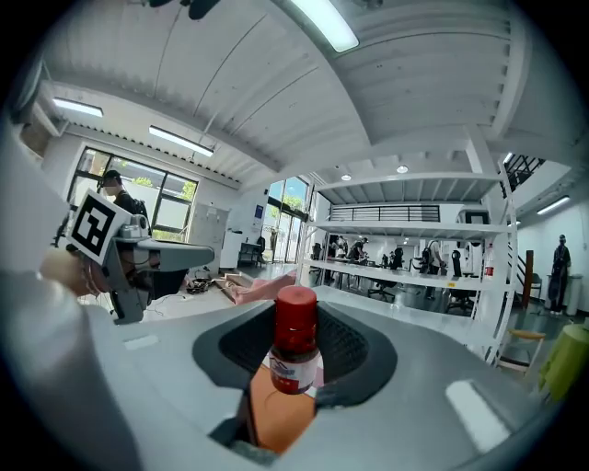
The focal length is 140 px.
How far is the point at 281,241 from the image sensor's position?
571.7 centimetres

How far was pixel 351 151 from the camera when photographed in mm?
1838

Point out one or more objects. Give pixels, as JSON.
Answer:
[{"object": "small bottle", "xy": [295, 342]}]

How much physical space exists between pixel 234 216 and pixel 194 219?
130.0cm

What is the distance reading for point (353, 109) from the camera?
1.113m

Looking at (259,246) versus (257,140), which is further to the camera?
(259,246)

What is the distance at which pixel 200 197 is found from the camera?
10.829ft

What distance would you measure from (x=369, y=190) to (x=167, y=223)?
4.549 meters

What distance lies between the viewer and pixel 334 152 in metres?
2.020

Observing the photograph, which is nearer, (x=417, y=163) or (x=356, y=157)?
(x=356, y=157)

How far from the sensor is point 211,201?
11.562 feet

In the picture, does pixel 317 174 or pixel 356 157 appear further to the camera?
pixel 317 174

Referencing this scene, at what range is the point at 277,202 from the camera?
17.841 feet

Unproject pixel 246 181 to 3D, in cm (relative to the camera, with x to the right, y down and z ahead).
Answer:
(-142.2, -147.6, 371.4)

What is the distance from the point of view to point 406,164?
438.5cm

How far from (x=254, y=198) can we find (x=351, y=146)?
3.495 metres

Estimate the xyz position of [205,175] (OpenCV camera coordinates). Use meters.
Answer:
(-2.445, -1.575, 3.224)

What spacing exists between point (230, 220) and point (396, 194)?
4073 millimetres
